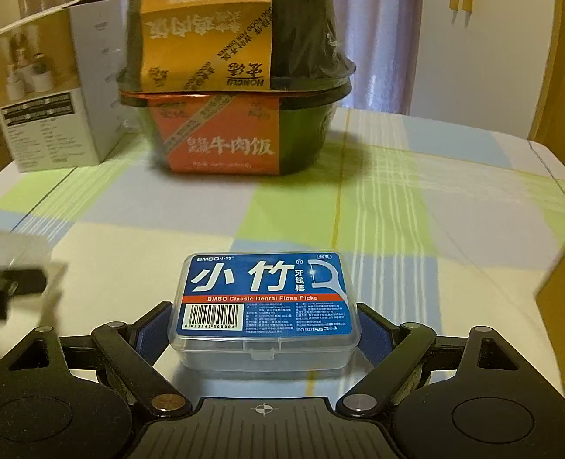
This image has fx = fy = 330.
farther one between pixel (x=380, y=253) and pixel (x=60, y=138) ... Pixel (x=60, y=138)
sensor-to-pixel (x=54, y=410) distance ... 1.7 inches
pixel (x=29, y=357) camera distance ... 2.5 inches
pixel (x=94, y=78) z-depth ... 10.8 inches
